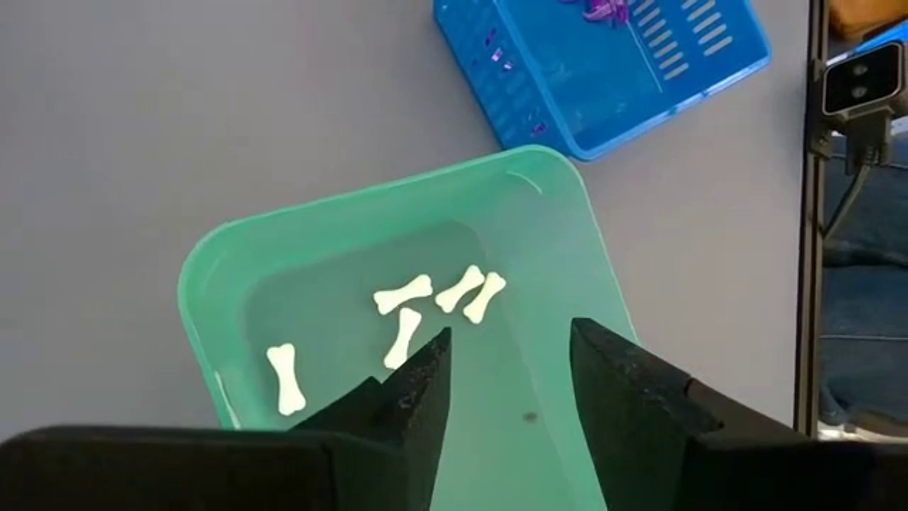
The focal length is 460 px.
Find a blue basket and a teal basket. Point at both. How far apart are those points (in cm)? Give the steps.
Blue basket: at (578, 83), depth: about 25.7 cm
Teal basket: at (285, 271), depth: about 18.2 cm
Offset in the image plane: about 17.1 cm
Depth offset = 25.7 - 18.2 = 7.5 cm
Total distance = sqrt(offset in the image plane^2 + depth offset^2) = sqrt(17.1^2 + 7.5^2) = 18.7 cm
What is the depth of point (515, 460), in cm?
21.2
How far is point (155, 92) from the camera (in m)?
0.17
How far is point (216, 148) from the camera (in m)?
0.18
